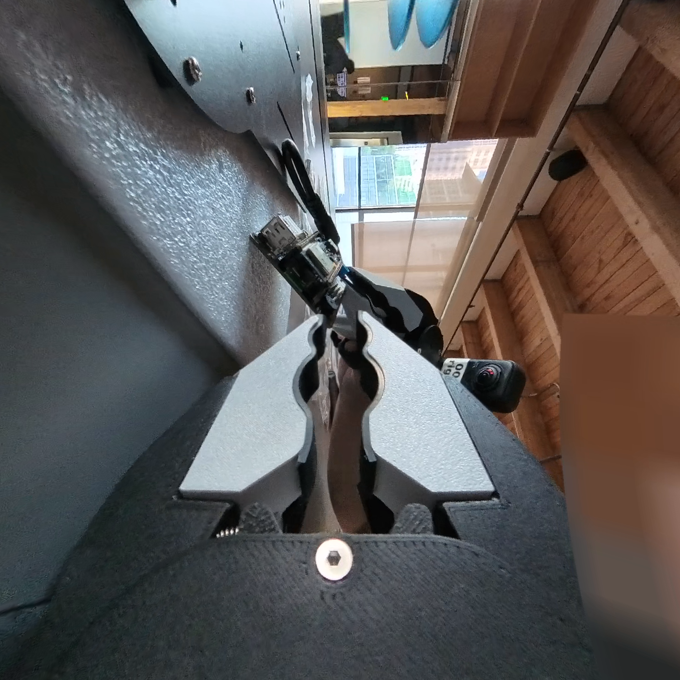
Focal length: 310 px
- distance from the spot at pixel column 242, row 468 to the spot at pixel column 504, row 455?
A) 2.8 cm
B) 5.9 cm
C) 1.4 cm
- B) 5.9 cm
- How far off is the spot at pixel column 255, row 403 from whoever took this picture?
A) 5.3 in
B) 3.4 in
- B) 3.4 in
